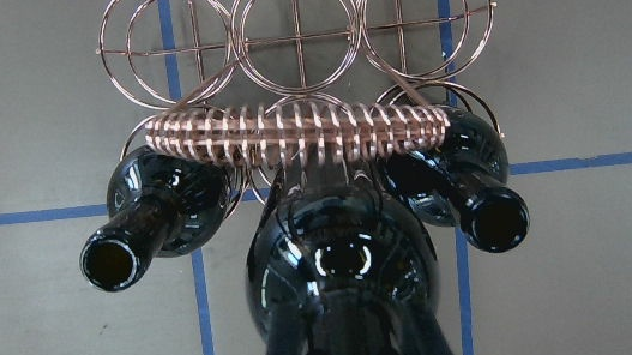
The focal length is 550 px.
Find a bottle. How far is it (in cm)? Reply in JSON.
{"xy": [167, 202], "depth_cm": 29.0}
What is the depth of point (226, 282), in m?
0.506
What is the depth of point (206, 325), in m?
0.511
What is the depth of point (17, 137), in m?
0.492
